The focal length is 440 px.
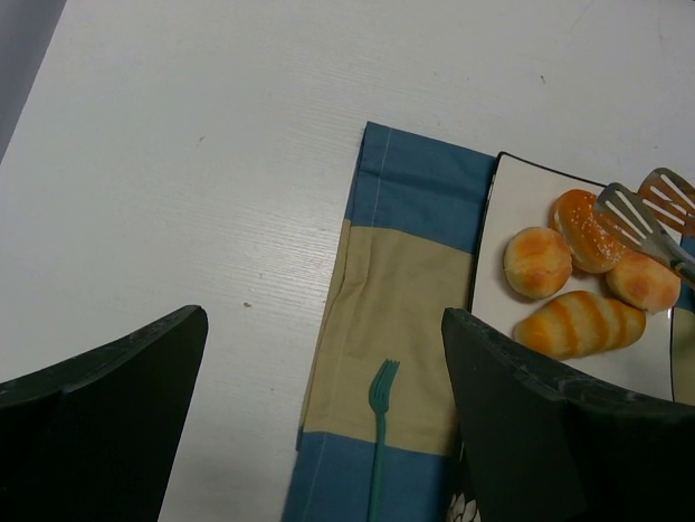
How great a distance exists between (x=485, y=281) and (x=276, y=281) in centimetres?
20.2

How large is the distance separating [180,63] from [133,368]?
43.1 centimetres

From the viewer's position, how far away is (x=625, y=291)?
16.61 inches

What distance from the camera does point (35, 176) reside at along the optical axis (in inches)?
15.80

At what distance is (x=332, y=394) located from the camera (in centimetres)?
39.7

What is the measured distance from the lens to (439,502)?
39.2 cm

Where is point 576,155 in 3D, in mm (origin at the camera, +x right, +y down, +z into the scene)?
(252, -116, 487)

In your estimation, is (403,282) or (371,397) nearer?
(371,397)

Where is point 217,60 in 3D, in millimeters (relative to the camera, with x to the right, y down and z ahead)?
(-134, -206, 449)

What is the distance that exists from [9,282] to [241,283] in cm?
20.5

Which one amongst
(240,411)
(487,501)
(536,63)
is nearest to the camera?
(487,501)

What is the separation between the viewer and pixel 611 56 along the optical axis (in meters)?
0.521

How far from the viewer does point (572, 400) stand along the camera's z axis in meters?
0.073

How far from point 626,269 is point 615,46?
11.24 inches

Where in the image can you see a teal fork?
(378, 443)

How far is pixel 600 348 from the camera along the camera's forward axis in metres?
0.409

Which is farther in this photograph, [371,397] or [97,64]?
[97,64]

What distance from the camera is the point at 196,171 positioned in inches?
16.66
